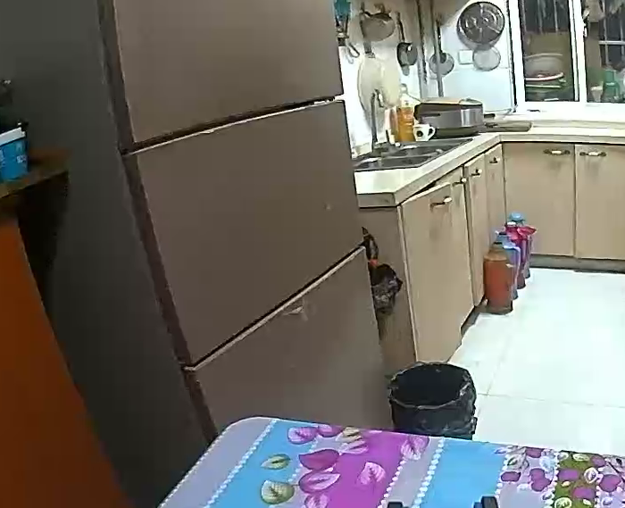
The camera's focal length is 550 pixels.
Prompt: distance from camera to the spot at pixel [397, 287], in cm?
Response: It's roughly 173.7 cm from the lens.

